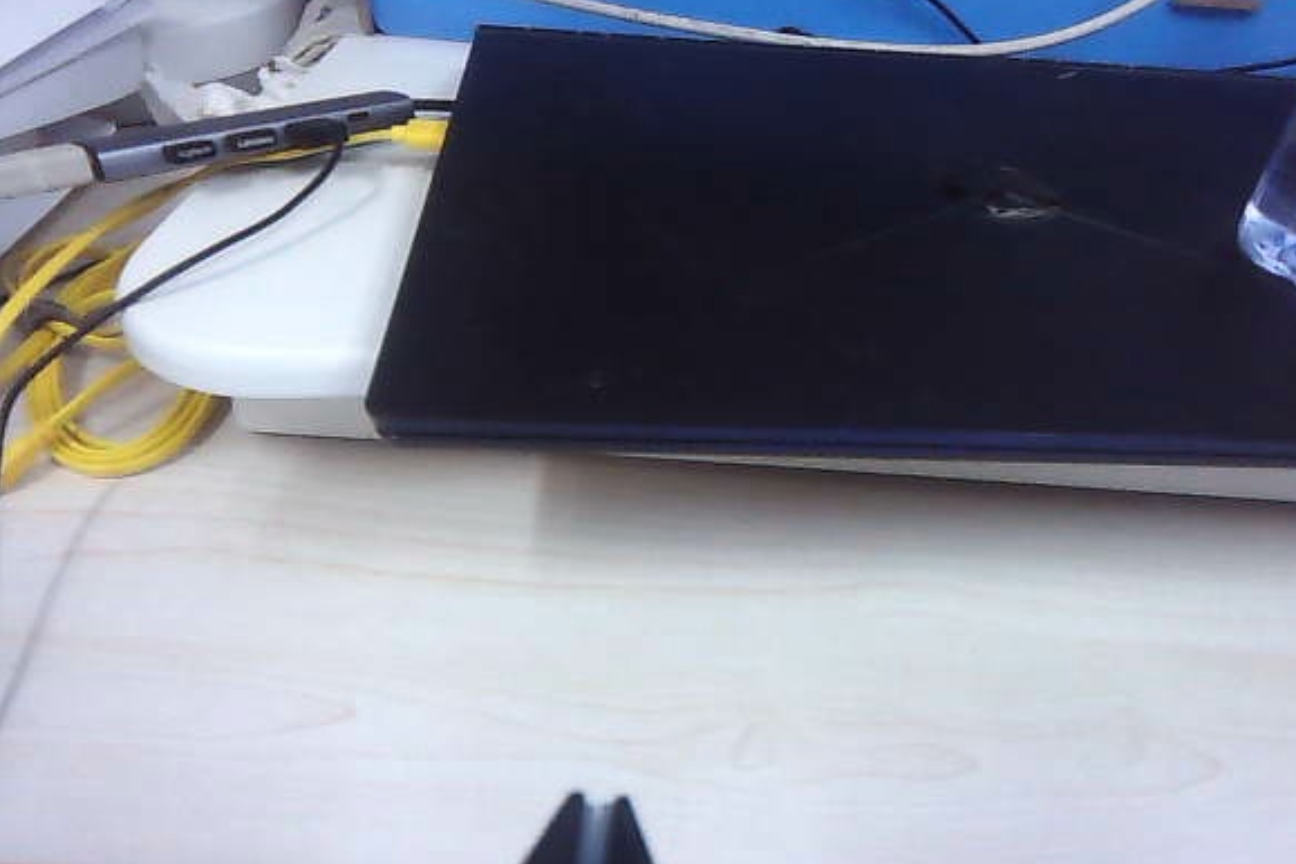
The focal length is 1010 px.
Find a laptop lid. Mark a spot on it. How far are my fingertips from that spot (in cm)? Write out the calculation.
Where the fingertips would meet: pixel (597, 812), depth ≈ 9.5 cm
Laptop lid: pixel (856, 249), depth ≈ 29.4 cm
Forward = object depth − fingertip depth = 29.4 − 9.5 = 19.9 cm
Right of the fingertips ≈ 5.5 cm
Down from the fingertips ≈ -8.3 cm
Straight-line distance = √(forward² + right² + down²) = √(19.9² + 5.5² + (-8.3)²) = 22.3 cm
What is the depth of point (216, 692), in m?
0.249
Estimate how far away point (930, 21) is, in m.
0.474
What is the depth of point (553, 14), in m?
0.465
